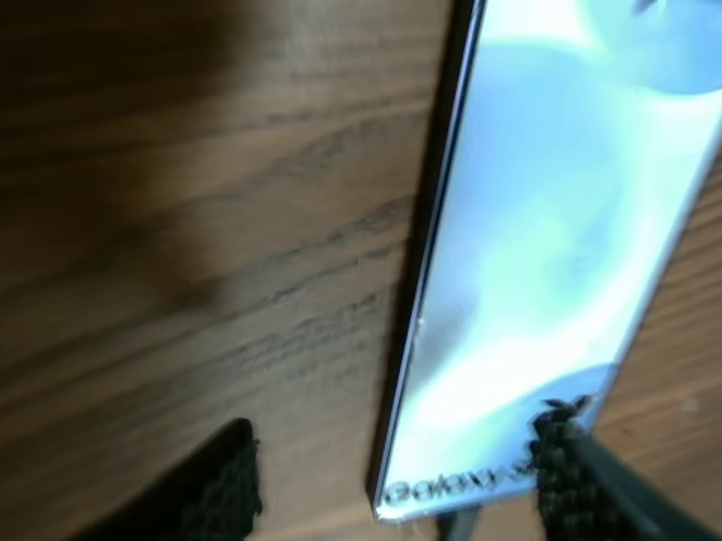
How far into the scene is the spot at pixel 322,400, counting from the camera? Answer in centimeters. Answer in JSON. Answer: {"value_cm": 13.3}
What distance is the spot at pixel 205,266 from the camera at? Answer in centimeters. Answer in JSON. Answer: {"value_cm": 10.5}
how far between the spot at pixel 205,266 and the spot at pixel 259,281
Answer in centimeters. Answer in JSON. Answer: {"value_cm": 1.2}
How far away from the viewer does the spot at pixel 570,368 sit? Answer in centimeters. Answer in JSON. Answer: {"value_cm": 14.5}
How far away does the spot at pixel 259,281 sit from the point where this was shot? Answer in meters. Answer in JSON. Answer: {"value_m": 0.111}
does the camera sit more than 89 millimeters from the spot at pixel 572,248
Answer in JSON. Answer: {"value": true}
